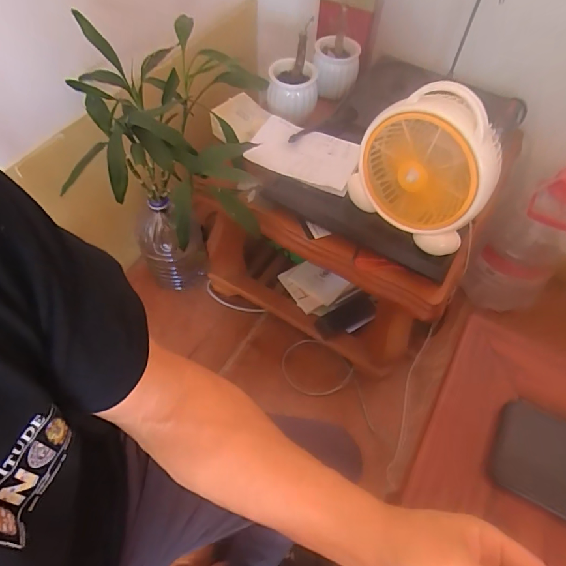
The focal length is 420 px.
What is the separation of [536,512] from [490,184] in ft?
1.430

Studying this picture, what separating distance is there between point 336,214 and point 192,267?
53.7 centimetres

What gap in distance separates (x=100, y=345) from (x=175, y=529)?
1.175 ft

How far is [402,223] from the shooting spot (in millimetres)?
723

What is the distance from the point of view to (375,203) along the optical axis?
0.753 meters

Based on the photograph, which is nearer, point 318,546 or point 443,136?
point 318,546

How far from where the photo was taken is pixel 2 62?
0.713 m

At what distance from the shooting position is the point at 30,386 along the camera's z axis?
0.232 metres

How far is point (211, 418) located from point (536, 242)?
96.5 cm

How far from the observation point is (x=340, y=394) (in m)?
1.084

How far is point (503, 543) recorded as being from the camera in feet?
0.920

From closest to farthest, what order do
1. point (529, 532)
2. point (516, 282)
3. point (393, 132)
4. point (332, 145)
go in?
point (529, 532) → point (393, 132) → point (332, 145) → point (516, 282)

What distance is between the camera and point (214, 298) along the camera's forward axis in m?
1.212

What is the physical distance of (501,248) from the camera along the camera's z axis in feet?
3.559

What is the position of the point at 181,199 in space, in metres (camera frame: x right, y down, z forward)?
(-0.158, -0.130, 0.651)

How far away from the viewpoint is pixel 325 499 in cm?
30.9

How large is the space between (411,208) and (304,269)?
0.419m

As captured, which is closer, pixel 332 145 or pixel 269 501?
pixel 269 501

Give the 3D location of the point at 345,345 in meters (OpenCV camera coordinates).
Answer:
(0.164, 0.163, 1.089)

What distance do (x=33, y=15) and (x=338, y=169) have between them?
0.581 meters

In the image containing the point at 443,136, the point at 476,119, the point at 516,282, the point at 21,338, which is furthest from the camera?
the point at 516,282

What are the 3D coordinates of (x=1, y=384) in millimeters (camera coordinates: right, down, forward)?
(-145, 52, 214)

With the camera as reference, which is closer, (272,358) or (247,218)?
(247,218)
